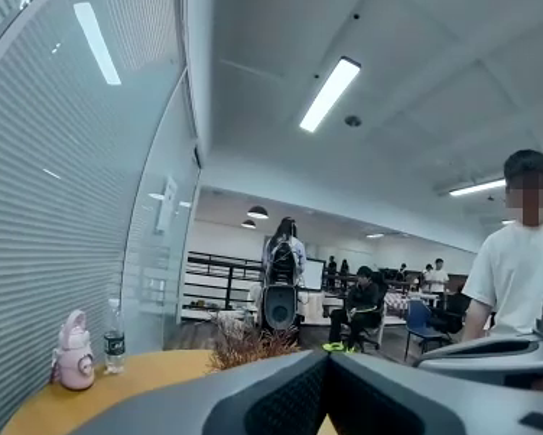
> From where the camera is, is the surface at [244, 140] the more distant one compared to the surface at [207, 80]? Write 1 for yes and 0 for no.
1
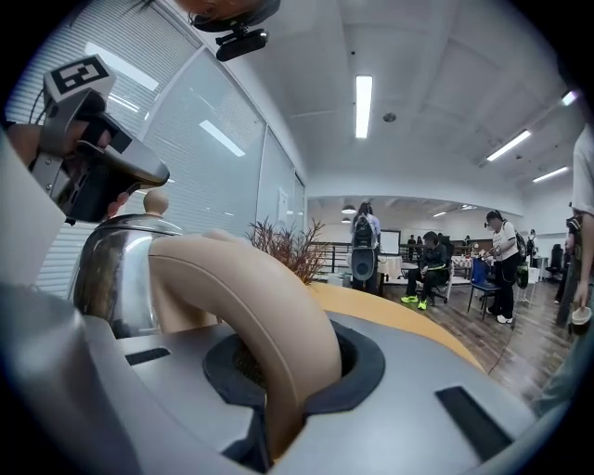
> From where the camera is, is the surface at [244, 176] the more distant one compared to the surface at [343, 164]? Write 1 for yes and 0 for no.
0
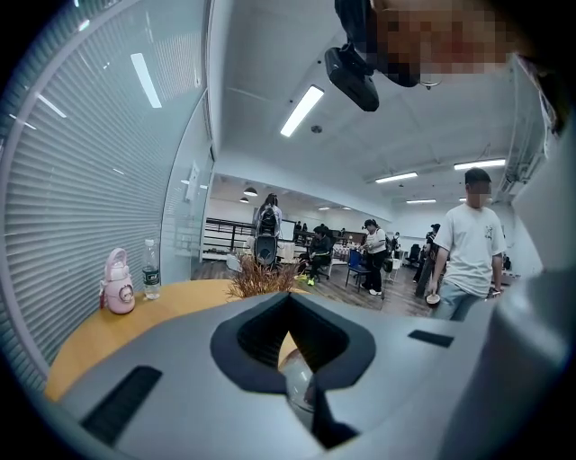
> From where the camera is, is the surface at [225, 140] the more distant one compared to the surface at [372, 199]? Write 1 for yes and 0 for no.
0
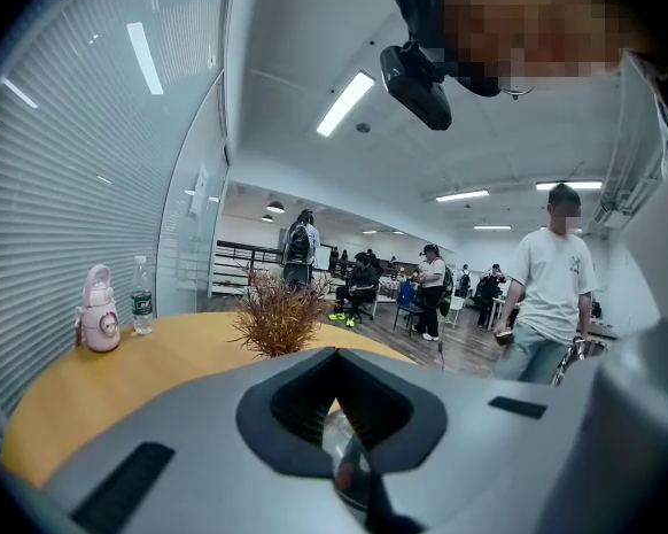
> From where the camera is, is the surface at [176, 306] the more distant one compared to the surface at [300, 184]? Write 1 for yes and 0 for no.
0
